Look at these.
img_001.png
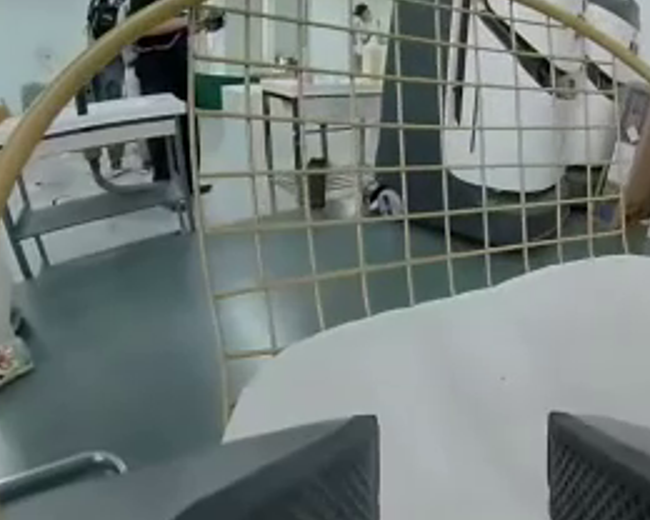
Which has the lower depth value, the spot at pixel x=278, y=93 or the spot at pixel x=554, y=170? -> The spot at pixel x=554, y=170.
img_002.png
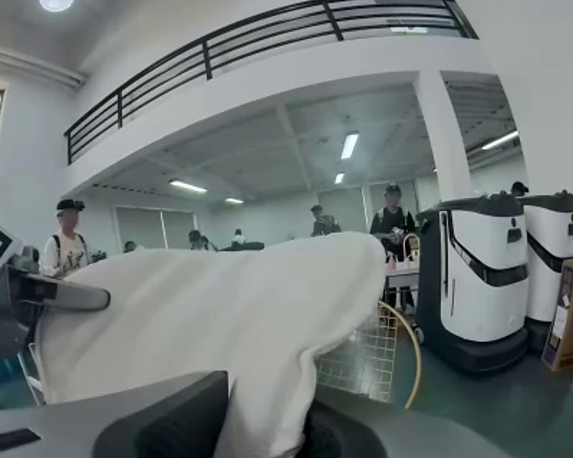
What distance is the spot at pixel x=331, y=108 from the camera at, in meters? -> 2.93 m.
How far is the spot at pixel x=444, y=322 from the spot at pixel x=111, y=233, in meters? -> 5.45 m.
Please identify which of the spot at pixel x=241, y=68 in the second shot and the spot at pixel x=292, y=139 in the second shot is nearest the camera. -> The spot at pixel x=241, y=68 in the second shot.
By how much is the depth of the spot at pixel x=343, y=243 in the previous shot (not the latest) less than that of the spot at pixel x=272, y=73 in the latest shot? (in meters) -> 0.58 m.
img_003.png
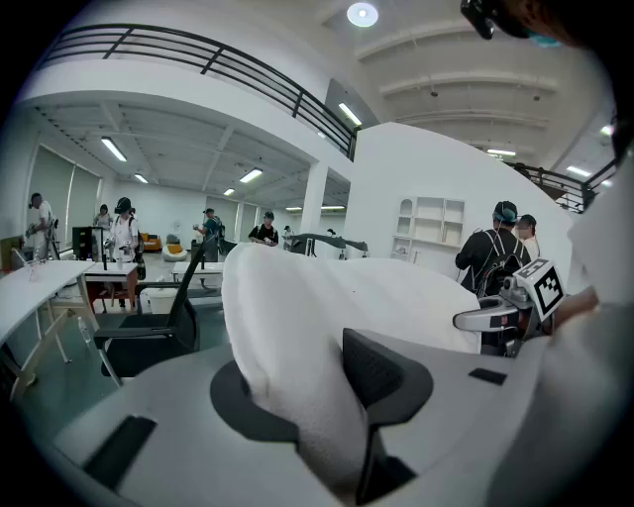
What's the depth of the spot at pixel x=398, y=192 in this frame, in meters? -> 2.25 m.
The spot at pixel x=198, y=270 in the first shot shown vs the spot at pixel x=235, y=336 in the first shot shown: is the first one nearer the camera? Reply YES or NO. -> NO.
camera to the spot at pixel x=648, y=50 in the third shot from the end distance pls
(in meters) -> 1.32 m.
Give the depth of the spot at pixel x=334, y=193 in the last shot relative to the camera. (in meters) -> 4.57 m.
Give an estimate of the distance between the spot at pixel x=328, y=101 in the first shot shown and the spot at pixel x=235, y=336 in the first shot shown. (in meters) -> 1.24 m.
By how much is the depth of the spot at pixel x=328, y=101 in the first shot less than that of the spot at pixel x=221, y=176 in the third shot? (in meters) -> 2.16 m.
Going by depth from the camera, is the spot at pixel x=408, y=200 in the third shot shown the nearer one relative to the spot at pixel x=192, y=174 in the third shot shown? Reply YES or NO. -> YES.
